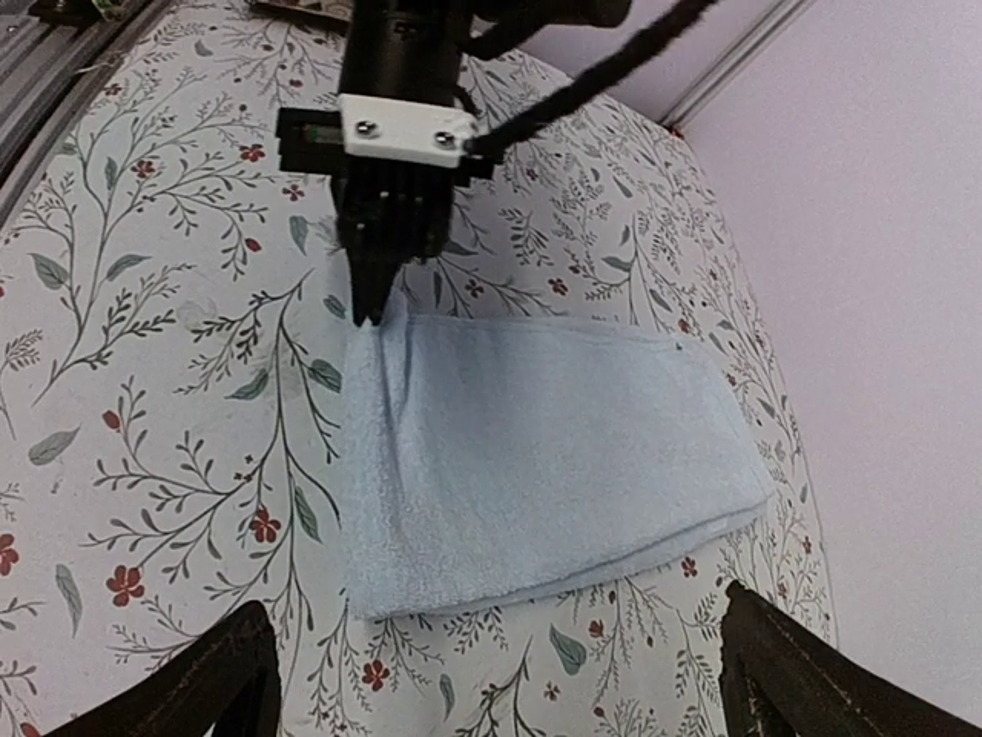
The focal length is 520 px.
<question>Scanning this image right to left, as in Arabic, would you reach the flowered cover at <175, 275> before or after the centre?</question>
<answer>After</answer>
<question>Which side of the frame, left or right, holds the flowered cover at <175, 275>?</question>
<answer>Left</answer>
